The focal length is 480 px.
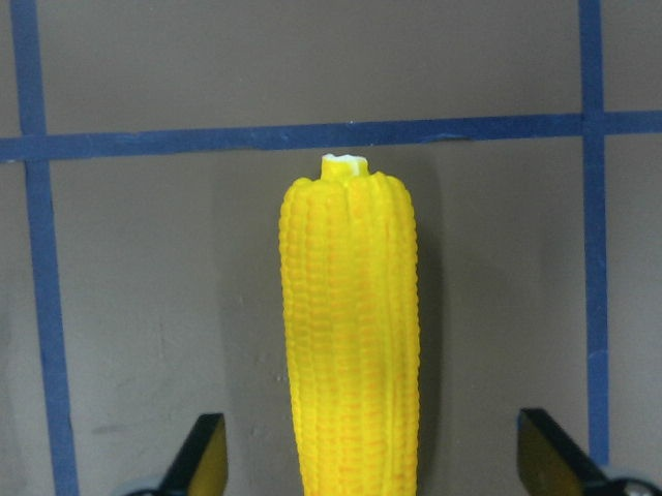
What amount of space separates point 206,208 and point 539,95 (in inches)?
5.87

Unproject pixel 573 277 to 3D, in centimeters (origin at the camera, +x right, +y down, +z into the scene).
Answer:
(10.7, 1.2, 21.2)

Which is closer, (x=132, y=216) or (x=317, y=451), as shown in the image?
(x=317, y=451)

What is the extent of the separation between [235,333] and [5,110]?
0.13 m

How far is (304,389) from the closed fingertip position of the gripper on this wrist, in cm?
2.6

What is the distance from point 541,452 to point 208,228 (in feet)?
0.47

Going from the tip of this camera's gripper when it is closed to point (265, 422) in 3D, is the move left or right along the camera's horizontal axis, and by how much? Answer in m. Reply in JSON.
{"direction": "left", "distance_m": 0.041}

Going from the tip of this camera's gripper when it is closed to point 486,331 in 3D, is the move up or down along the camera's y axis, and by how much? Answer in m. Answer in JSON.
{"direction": "up", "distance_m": 0.022}

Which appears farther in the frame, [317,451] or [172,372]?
[172,372]

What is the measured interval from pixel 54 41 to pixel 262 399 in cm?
16.8

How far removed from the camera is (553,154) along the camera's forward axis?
0.681 feet

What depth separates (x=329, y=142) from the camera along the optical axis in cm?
20.0

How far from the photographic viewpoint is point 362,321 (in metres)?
0.16

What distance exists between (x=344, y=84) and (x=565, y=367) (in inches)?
6.21

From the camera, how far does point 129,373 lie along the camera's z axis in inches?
7.92

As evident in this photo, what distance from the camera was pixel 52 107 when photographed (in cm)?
19.1

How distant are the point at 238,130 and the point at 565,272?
0.15m

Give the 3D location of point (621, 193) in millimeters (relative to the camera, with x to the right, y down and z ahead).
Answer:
(127, -25, 211)

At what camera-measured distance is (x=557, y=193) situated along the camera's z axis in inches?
8.22

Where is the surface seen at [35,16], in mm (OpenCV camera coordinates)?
(-117, -92, 188)

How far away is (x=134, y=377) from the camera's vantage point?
0.661 feet

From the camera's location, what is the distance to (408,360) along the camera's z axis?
6.74 inches

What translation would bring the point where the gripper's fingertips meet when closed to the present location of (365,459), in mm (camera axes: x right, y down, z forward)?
(-1, 15, 7)

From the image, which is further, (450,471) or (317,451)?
(450,471)

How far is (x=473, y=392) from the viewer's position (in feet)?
0.70
